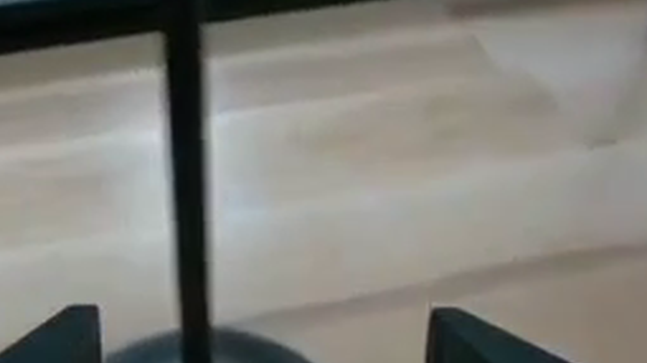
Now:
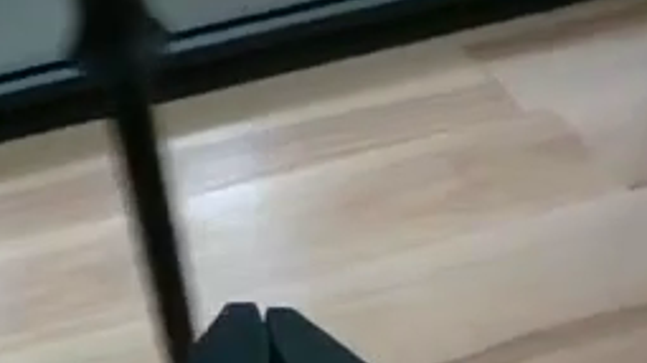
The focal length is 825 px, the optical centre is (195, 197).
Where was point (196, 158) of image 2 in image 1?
hidden
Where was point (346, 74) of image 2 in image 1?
[331, 21]
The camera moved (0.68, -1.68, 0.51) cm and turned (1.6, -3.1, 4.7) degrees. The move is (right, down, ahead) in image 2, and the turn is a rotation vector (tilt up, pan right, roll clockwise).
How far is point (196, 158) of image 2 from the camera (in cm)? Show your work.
In image 1: hidden, so can't triangulate
Estimated depth ≈ 27.6 cm
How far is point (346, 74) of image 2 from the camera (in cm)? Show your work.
In image 1: (331, 21)
Lens distortion: small
Without the rotation = (331, 21) rotated by (-1.6, 3.1, -4.7) degrees = (362, 31)
Parallax in y = 31 − 74 = -43 px
Pixels from centre = 31 − 197 = -166 px
Depth = (focal length × move down − pixels from centre × move ahead) / parallax = (825 × (-1.68) − (-166) × 0.51) / (-43) = (-1386 − (-84.66)) / (-43) = -1301.34 / (-43) = 30.3 cm
